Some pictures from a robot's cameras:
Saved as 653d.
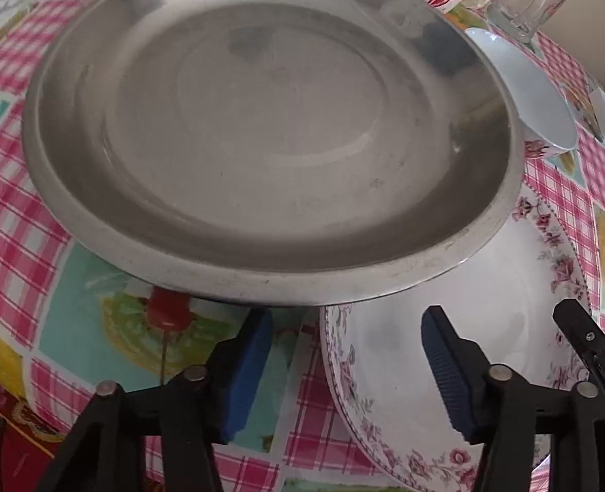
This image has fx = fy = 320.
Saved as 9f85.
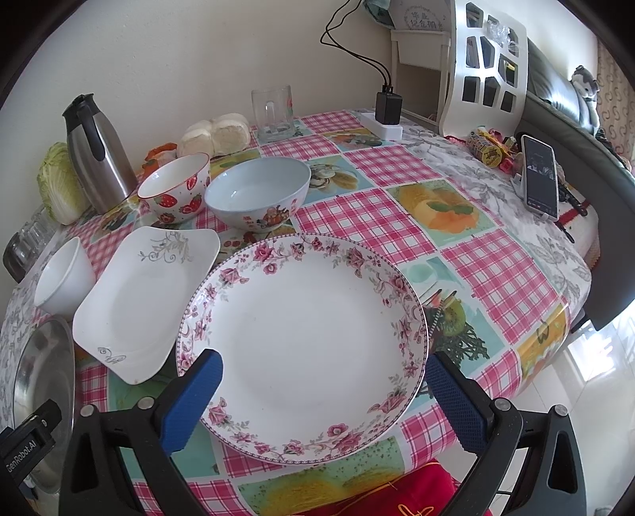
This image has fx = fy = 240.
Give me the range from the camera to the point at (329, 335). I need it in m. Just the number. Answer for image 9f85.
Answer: 0.180
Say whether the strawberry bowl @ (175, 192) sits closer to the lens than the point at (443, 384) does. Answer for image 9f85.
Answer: no
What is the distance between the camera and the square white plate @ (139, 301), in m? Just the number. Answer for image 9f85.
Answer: 0.206
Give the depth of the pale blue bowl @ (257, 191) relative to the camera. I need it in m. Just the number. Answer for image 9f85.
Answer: 0.266
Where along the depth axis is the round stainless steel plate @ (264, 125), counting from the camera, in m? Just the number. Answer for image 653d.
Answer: 0.130
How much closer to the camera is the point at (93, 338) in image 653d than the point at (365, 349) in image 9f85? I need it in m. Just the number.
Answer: 0.059
